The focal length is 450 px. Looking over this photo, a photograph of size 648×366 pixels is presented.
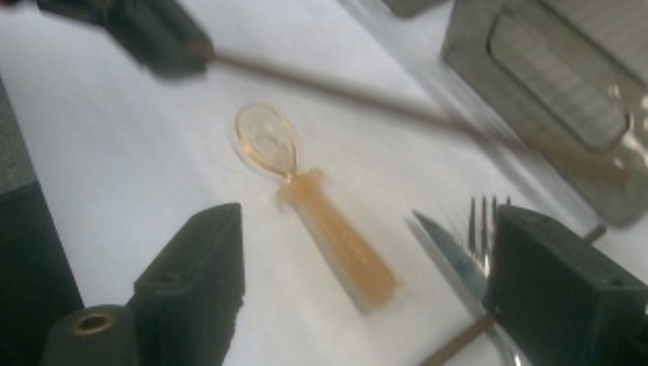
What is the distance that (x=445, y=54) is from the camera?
0.282 metres

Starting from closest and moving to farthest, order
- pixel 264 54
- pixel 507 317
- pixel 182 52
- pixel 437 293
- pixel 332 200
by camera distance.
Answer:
pixel 507 317, pixel 182 52, pixel 437 293, pixel 332 200, pixel 264 54

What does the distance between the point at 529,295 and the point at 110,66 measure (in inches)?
11.25

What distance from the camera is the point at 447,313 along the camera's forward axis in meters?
0.210

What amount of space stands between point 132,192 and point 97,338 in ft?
0.645

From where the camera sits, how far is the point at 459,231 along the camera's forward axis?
0.758 feet

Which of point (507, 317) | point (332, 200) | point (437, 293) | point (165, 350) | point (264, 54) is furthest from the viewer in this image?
point (264, 54)

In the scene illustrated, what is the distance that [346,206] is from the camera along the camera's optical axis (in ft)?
0.782

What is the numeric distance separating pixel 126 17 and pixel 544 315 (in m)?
0.169

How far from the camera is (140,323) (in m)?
0.066

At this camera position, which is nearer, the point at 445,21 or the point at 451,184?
the point at 451,184

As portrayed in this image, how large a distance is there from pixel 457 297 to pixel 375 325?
0.141 ft

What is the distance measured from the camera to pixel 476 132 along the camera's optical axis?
26.1 cm

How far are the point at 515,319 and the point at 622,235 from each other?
182 millimetres

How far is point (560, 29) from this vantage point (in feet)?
0.654

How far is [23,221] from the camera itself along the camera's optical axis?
0.375 meters

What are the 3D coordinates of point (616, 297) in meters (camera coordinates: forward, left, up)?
(0.066, -0.044, -0.017)

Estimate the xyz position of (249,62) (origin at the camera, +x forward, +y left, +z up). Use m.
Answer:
(0.283, 0.046, 0.075)

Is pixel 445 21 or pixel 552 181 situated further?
pixel 445 21

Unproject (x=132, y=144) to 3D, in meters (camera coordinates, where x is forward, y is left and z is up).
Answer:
(0.258, 0.110, 0.022)

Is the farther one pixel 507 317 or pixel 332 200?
pixel 332 200

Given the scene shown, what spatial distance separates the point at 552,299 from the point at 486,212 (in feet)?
0.543

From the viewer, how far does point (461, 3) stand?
25.0cm
